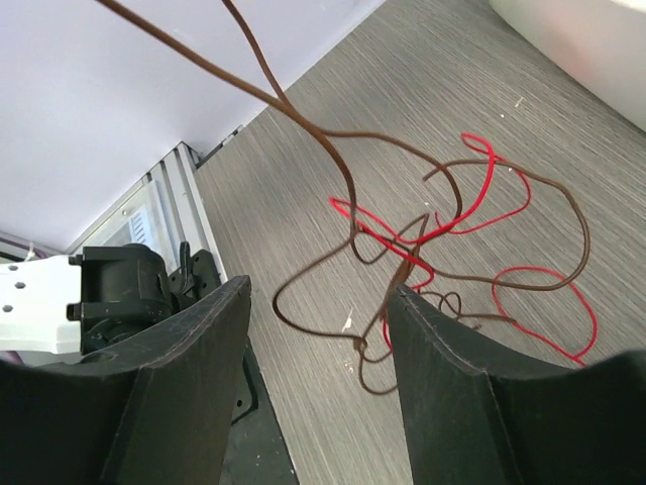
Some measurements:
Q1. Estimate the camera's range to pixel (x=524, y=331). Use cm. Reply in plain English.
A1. About 27.5 centimetres.

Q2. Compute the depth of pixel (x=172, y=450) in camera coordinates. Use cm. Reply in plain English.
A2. That's 7.7 centimetres.

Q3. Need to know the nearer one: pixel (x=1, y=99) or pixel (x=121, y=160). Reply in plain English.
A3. Pixel (x=1, y=99) is closer.

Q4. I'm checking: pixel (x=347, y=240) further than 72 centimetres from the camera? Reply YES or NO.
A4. NO

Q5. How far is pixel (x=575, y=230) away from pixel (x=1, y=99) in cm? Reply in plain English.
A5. Around 61.2 centimetres.

